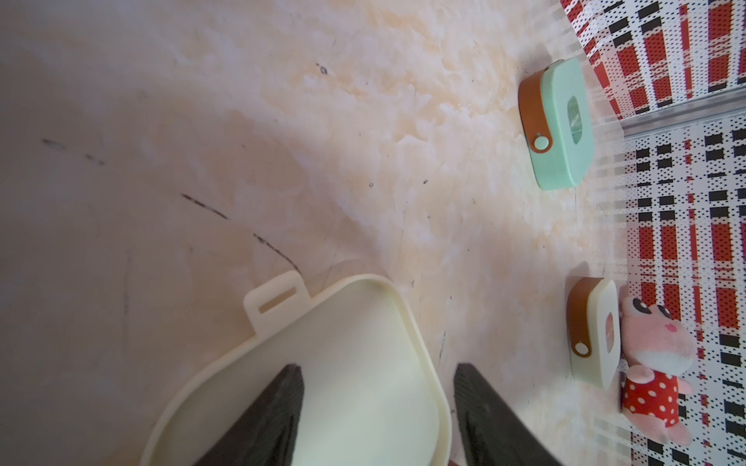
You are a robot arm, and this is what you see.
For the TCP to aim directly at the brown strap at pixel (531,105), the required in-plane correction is 14 centimetres right and 8 centimetres up.
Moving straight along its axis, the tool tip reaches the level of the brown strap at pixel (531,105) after 19 centimetres.
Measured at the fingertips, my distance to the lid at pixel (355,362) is 2 centimetres.
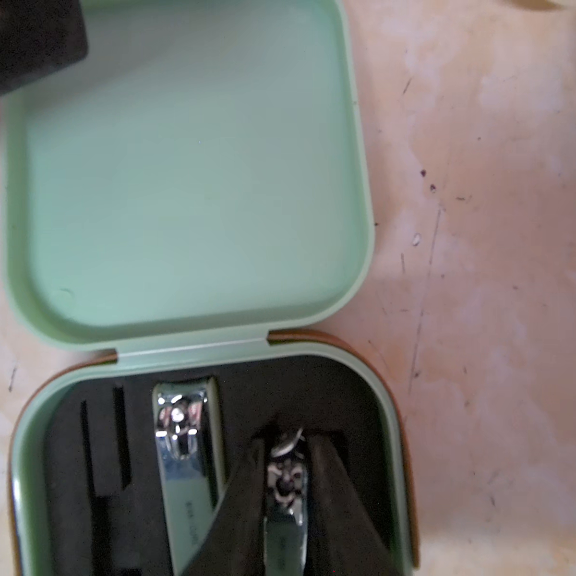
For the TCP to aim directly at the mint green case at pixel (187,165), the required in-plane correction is 3 centimetres left and 7 centimetres up.
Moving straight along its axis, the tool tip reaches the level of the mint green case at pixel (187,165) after 5 centimetres.
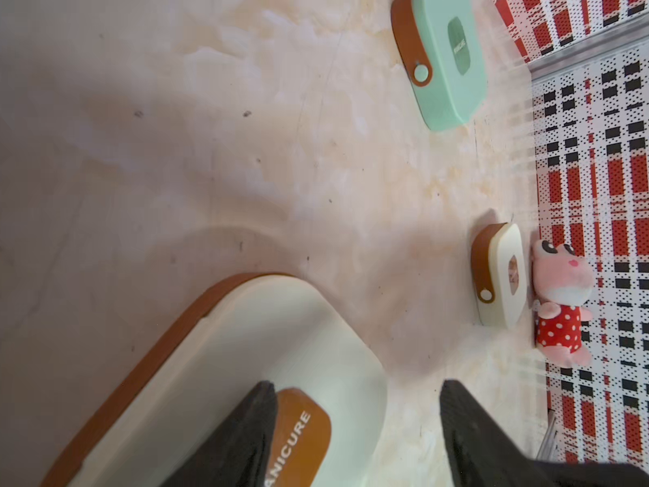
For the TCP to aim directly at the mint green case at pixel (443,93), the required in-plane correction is 7 centimetres right and 9 centimetres up.
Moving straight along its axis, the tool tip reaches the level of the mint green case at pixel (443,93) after 18 centimetres.
